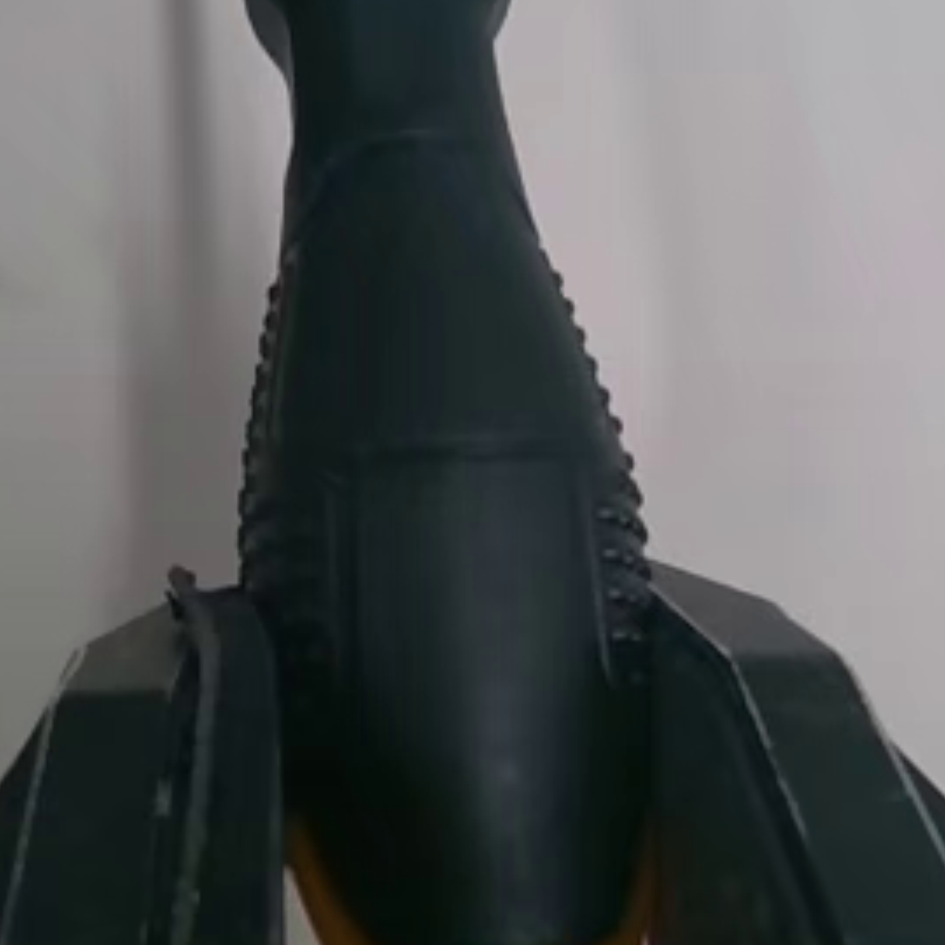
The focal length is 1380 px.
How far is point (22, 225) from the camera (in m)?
0.168
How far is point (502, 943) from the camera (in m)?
0.076
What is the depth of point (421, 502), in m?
0.082
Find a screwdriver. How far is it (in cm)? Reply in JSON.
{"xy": [446, 568], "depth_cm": 8.0}
